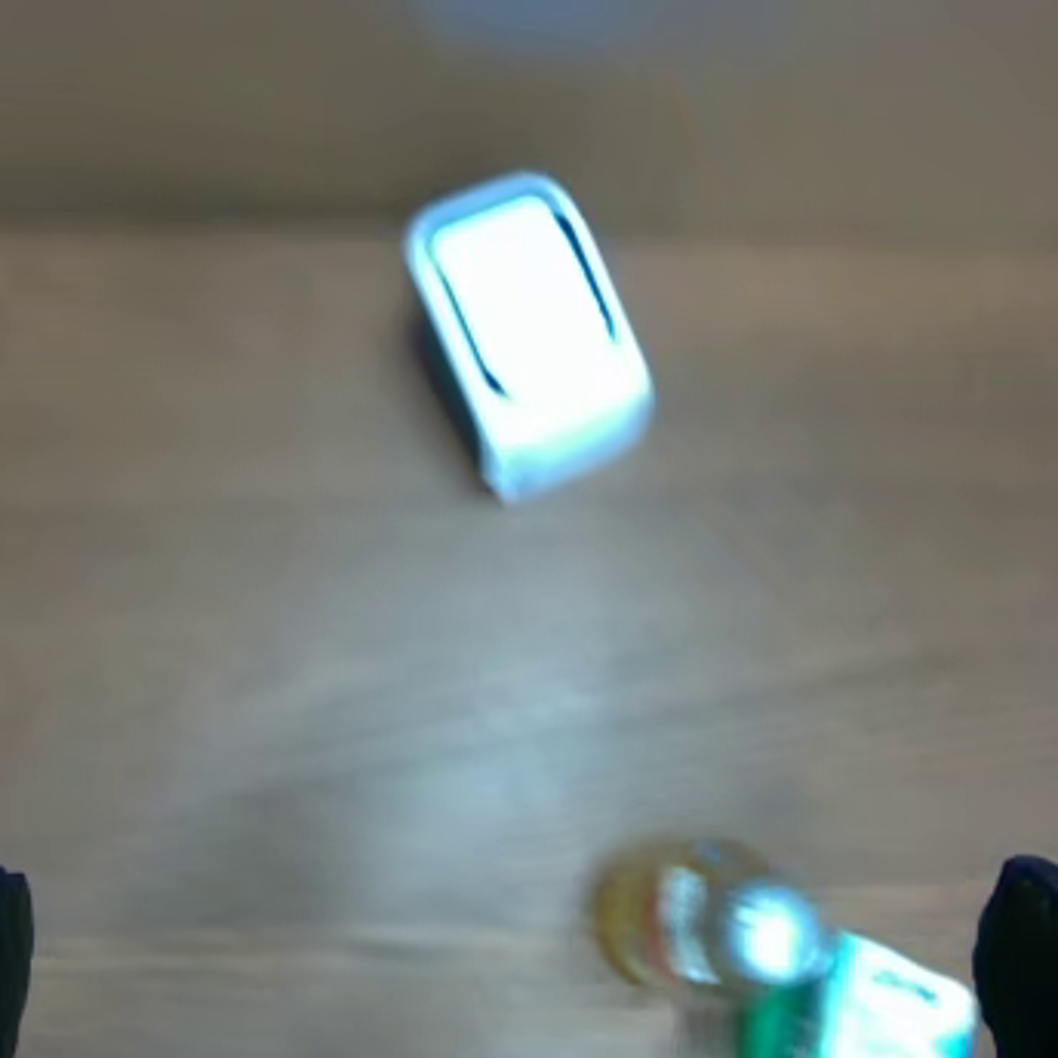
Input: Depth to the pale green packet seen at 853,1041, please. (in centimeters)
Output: around 35.8 centimeters
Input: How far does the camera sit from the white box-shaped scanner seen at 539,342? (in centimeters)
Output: around 47.9 centimeters
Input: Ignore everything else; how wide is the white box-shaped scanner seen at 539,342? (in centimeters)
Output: around 9.1 centimeters
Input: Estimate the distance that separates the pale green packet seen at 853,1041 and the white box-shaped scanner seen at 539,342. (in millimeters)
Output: around 320 millimeters
